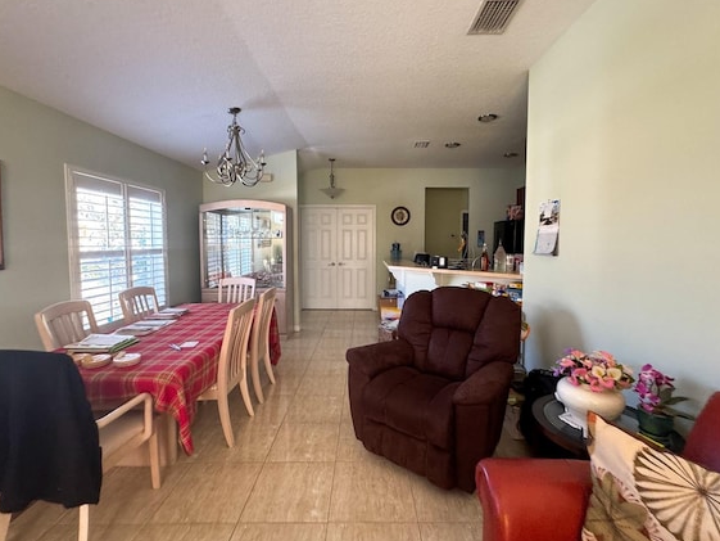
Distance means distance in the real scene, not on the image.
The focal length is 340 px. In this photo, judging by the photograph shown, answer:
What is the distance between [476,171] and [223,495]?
19.0 feet

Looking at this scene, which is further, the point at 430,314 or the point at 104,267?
the point at 104,267

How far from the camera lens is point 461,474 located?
5.72 feet

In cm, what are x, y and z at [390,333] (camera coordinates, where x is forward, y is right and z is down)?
(347, 32, 64)

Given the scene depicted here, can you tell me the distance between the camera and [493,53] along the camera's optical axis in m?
2.21

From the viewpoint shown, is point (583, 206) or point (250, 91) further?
point (250, 91)

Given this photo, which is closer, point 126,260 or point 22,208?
point 22,208

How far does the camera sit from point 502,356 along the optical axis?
2016 mm

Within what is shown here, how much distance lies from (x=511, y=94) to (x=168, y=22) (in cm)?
259

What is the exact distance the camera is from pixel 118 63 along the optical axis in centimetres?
215

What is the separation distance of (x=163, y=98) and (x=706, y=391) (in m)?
3.69

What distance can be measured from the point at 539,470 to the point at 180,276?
4488 mm

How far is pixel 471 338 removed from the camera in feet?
7.24

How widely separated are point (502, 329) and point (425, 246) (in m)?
4.68

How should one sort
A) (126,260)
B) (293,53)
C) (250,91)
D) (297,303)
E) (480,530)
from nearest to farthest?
(480,530) → (293,53) → (250,91) → (126,260) → (297,303)

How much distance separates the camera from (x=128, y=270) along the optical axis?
3.47 meters

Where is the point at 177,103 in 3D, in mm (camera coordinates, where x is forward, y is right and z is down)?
(2783, -1512, -1392)

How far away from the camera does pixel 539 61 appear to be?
2284mm

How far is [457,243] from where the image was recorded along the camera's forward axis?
22.5 ft

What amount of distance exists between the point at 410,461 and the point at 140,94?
3190mm

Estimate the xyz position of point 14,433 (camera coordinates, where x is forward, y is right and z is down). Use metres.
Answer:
(1.30, -1.29, 0.61)

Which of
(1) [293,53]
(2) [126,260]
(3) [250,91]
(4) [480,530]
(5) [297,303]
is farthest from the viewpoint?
(5) [297,303]

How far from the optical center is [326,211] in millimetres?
6127
